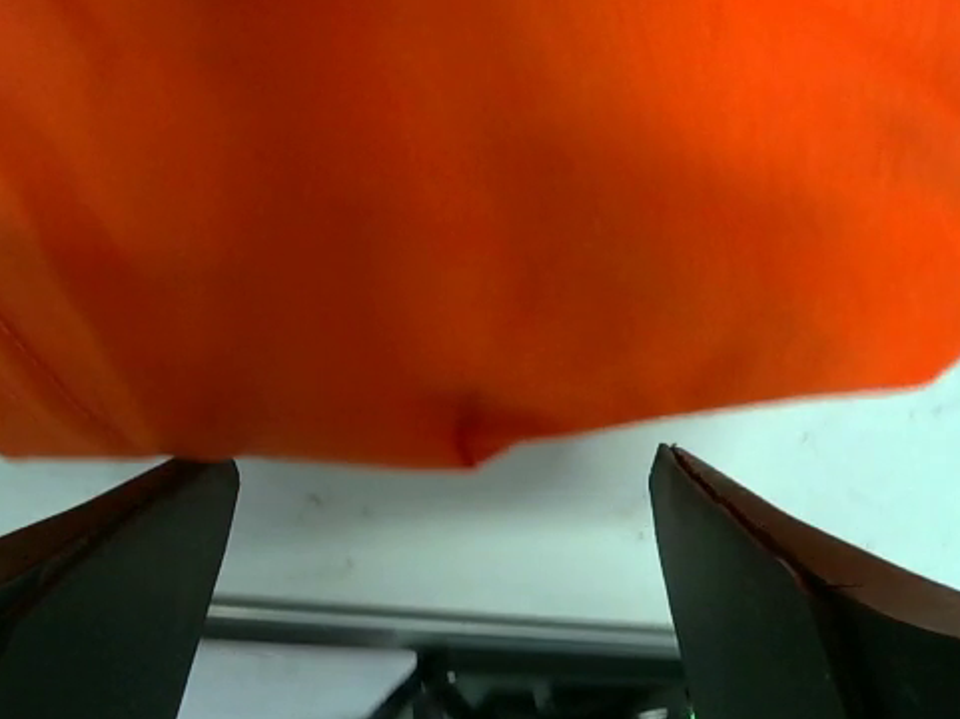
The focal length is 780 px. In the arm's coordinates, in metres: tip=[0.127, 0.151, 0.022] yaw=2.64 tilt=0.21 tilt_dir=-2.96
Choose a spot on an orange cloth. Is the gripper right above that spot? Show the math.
Orange cloth: at (388, 176)
Spot straight below the gripper: (439, 450)
Offset right in the picture: about -0.005 m
Offset up in the picture: about 0.057 m
Picture right, in the arm's axes = (cos(yaw), sin(yaw)) = (cos(2.64), sin(2.64)) = (-0.877, 0.481)
Picture up, in the arm's axes = (-sin(yaw), cos(yaw)) = (-0.481, -0.877)
Move = offset right * picture right + offset up * picture up = -0.005 * (-0.877, 0.481) + 0.057 * (-0.481, -0.877) = (-0.023, -0.052) m
Goal = tip + move = (0.127, 0.151) + (-0.023, -0.052) = (0.104, 0.099) m
Distance to move = sqrt((-0.023)^2 + (-0.052)^2) = 0.057 m
Lined up (within 0.02 m)? 0.057 >= 0.02, so no
